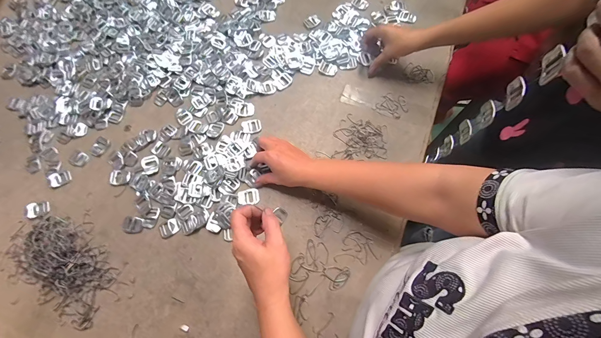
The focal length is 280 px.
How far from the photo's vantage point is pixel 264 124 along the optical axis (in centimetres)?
57.7

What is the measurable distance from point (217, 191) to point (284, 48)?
0.35 m

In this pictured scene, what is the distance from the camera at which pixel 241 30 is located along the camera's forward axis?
632 millimetres

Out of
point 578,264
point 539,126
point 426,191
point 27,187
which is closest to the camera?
point 578,264

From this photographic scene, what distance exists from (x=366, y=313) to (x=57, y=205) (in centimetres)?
58.6

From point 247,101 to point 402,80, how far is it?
1.084 feet

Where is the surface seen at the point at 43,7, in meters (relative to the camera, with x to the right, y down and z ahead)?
(-0.631, -0.395, 0.693)

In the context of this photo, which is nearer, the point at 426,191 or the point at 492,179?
the point at 492,179

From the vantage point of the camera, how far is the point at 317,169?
45.7cm

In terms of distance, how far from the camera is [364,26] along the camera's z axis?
2.085ft

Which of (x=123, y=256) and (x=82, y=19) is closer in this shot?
(x=123, y=256)

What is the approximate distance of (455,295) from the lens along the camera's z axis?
24.3 centimetres

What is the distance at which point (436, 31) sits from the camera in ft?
1.66

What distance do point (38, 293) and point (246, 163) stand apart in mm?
420

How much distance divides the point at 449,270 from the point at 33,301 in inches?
25.53

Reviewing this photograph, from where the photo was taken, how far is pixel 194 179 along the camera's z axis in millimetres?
536

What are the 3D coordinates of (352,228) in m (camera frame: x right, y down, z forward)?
(0.091, 0.105, 0.501)

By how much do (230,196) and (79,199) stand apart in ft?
0.97

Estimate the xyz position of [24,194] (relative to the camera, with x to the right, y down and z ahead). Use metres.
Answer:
(-0.537, 0.049, 0.549)

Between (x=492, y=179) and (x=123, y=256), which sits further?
(x=123, y=256)

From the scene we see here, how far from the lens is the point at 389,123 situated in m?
0.56

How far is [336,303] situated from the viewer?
0.46 m

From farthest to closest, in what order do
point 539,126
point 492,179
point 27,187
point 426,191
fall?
1. point 27,187
2. point 539,126
3. point 426,191
4. point 492,179
